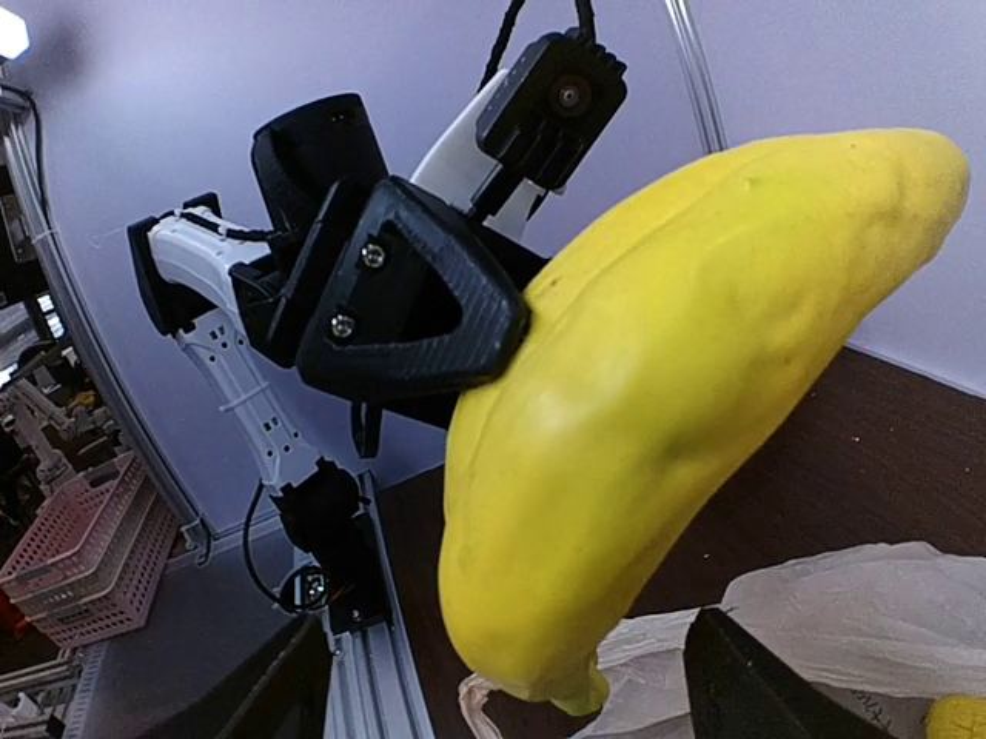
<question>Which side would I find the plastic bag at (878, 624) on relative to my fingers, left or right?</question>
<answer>right</answer>
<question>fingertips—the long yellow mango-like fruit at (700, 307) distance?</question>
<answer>approx. 7.2 cm</answer>
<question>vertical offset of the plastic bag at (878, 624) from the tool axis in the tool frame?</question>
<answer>down: 10.7 cm</answer>
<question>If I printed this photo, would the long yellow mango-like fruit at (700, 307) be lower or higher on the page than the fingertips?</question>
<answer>higher</answer>
